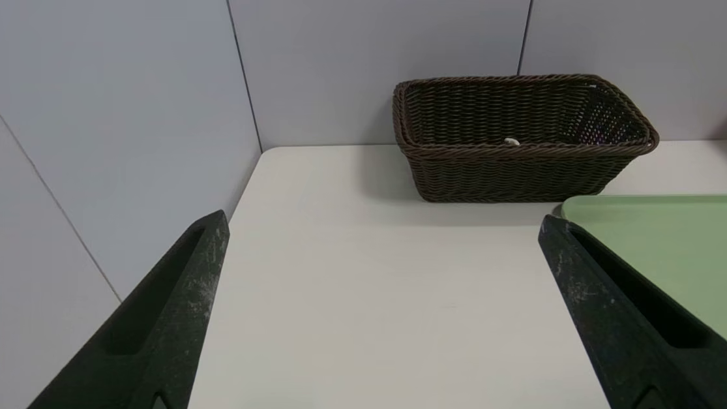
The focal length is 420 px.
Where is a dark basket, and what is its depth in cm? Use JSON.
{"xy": [581, 129], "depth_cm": 59.9}
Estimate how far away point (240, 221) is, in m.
0.560
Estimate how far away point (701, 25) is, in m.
0.537
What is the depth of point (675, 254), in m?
0.459
